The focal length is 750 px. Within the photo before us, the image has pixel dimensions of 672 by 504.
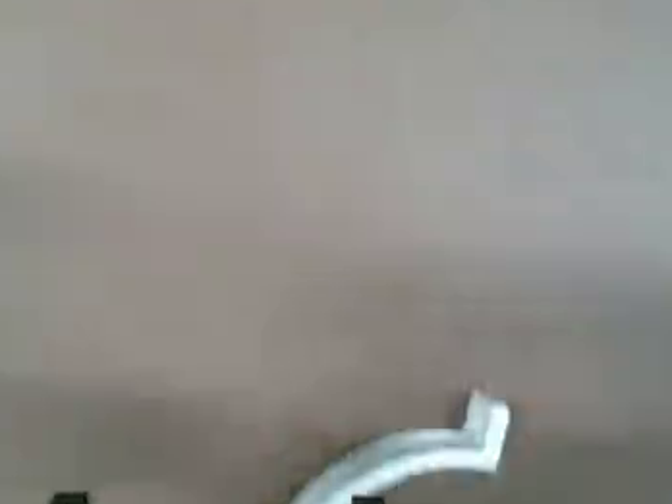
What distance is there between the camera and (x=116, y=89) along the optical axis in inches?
9.68

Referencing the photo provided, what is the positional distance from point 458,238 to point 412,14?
78mm

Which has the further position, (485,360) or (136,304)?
(485,360)

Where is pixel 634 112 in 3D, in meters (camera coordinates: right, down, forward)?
(0.105, -0.049, 0.278)

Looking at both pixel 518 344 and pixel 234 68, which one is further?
pixel 518 344

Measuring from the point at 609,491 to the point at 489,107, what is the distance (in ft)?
0.496

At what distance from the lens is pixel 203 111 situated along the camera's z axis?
251 mm

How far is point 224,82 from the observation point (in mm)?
252

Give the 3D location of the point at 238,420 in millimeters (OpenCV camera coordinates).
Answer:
(-35, 60, 262)

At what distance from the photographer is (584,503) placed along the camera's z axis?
289 mm

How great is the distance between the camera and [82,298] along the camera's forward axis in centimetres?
24.9

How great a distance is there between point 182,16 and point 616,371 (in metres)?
0.201

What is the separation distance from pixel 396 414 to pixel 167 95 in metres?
0.138

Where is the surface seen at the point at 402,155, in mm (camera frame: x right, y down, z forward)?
(22, -33, 265)

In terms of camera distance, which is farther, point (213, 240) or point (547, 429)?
point (547, 429)

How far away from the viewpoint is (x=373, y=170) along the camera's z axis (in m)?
0.263

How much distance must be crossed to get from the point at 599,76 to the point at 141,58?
0.159m

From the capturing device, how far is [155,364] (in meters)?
0.256

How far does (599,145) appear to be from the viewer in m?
0.277

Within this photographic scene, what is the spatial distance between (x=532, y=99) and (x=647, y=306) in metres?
0.088

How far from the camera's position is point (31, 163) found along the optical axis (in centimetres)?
24.3
